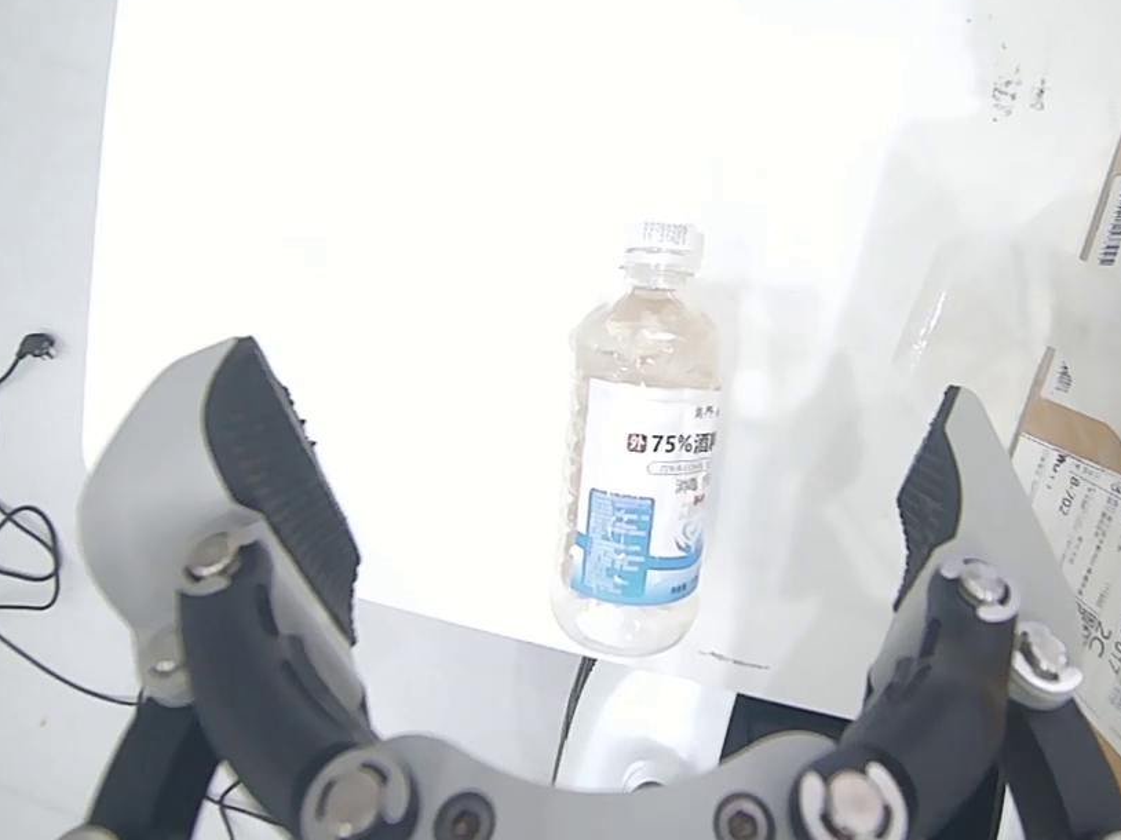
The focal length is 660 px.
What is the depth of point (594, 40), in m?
0.290
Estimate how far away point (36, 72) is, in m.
0.931
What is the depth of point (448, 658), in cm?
98.4
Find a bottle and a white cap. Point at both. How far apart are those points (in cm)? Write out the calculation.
Bottle: pixel (643, 428), depth ≈ 25.4 cm
White cap: pixel (668, 247), depth ≈ 26.1 cm
Offset in the image plane ≈ 7.2 cm
Depth offset = 26.1 - 25.4 = 0.7 cm
Distance = sqrt(offset in the image plane^2 + depth offset^2) = sqrt(7.2^2 + 0.7^2) = 7.2 cm
